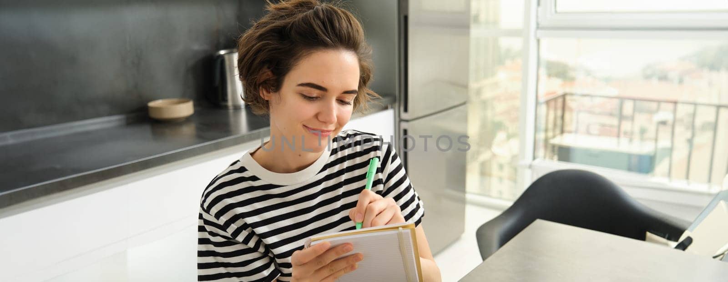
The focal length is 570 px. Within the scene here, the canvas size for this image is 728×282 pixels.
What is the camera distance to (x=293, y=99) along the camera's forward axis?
3.52 ft

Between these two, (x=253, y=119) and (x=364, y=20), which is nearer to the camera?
(x=253, y=119)

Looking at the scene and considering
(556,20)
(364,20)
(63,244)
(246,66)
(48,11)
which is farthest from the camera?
(556,20)

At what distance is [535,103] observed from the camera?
333 centimetres

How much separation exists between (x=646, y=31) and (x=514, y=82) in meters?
0.76

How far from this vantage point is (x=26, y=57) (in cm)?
190

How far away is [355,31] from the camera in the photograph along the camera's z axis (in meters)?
1.13

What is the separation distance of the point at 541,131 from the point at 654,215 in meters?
1.58

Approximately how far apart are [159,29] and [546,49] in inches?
81.5

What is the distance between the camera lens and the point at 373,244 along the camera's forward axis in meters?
0.90

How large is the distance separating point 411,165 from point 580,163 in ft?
4.01

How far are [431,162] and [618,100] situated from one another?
1.13 metres

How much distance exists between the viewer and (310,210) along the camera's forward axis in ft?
3.78

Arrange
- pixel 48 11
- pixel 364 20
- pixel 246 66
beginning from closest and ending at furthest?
pixel 246 66 → pixel 48 11 → pixel 364 20

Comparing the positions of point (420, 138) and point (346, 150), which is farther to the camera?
point (420, 138)

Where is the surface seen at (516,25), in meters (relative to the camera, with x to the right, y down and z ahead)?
(0.87, -0.66, 3.25)

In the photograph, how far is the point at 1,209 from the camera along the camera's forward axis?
135cm

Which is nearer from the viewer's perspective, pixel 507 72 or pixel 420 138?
pixel 420 138

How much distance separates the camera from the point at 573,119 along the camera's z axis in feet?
10.6

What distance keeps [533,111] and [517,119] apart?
0.34ft

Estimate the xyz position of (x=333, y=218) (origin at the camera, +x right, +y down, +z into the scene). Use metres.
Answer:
(-0.06, 0.16, 1.17)

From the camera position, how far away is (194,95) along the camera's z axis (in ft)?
8.04

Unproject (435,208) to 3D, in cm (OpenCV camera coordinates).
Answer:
(35, 33, 279)
